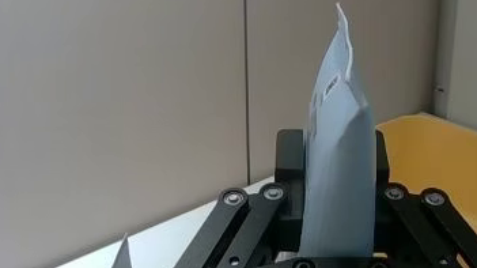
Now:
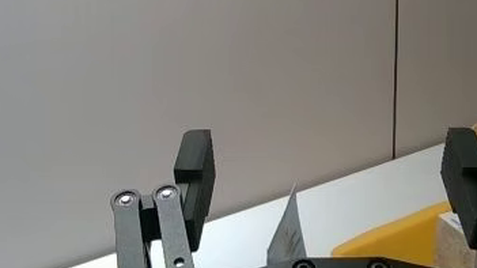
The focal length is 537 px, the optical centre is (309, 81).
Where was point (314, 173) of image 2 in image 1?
[166, 208]
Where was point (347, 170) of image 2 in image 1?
[202, 202]
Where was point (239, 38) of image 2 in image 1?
[73, 70]
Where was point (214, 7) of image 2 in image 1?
[40, 36]
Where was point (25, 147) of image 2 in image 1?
out of view
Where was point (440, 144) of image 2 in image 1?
hidden
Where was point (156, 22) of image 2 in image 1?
out of view
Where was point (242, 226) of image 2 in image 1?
out of view
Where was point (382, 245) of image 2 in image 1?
out of view
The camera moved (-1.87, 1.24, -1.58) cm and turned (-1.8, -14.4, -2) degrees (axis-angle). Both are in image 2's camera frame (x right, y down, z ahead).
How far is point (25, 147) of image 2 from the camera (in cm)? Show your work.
Same point in image 1: out of view, so can't triangulate
Depth by eye ≈ 50.8 cm
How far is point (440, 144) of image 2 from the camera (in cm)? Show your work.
Same point in image 1: hidden, so can't triangulate
Depth by eye ≈ 82.5 cm
